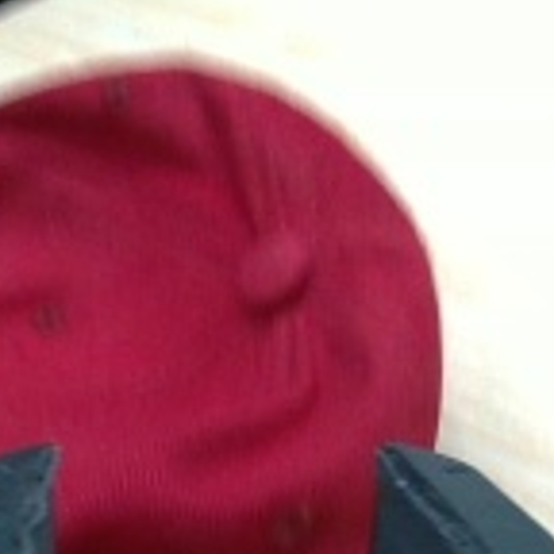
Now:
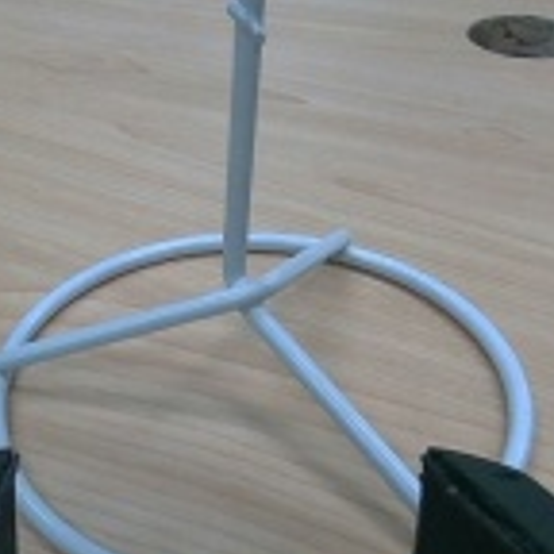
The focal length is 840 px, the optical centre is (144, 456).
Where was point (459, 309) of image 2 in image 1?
out of view
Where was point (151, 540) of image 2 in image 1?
out of view
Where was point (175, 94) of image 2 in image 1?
out of view
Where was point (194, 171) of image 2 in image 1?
out of view
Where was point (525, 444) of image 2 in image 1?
out of view
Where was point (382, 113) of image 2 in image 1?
out of view
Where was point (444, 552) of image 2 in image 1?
on the gripper
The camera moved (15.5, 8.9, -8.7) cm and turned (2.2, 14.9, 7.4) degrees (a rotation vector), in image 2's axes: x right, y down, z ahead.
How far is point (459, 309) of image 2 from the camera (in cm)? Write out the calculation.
In image 1: out of view, so can't triangulate
Depth by eye ≈ 23.0 cm
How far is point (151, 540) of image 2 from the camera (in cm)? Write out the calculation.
In image 1: out of view, so can't triangulate
Depth by eye ≈ 18.6 cm
